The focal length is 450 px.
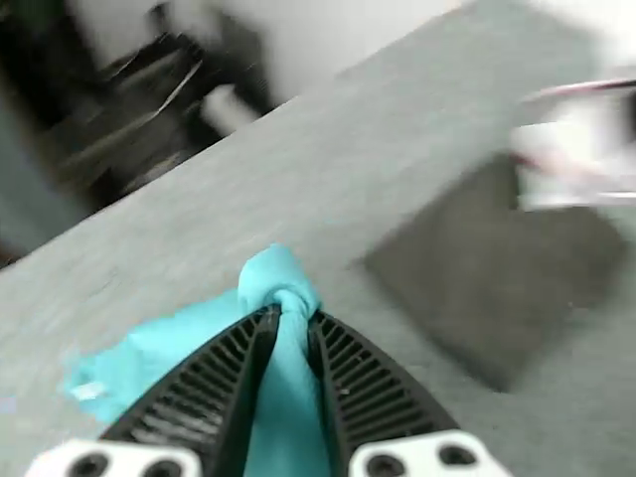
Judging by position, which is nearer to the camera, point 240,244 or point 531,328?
point 531,328

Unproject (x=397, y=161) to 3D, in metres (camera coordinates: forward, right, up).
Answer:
(0.457, 0.091, 0.074)

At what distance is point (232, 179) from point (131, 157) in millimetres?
1076

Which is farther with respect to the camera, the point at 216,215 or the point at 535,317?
the point at 216,215

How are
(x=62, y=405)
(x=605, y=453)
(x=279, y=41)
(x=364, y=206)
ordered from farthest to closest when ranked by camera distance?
(x=279, y=41) > (x=364, y=206) > (x=62, y=405) > (x=605, y=453)

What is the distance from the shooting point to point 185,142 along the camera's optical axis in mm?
1435

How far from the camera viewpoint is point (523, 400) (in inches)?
13.08

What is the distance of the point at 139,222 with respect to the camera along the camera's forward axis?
44.2cm

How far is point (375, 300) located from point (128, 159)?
122.8cm

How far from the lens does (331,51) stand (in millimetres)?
982

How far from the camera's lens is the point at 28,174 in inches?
39.58

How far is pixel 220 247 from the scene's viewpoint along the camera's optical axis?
0.420 meters

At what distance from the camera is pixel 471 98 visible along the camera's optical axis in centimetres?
49.5

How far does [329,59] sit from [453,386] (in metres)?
0.834

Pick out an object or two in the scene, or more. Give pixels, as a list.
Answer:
- turquoise shirt (150,354)

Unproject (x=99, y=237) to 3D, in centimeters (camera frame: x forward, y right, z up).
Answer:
(43.6, -19.9, -0.2)

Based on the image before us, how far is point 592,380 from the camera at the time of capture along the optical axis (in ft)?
1.103

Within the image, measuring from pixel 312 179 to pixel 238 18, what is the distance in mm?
943
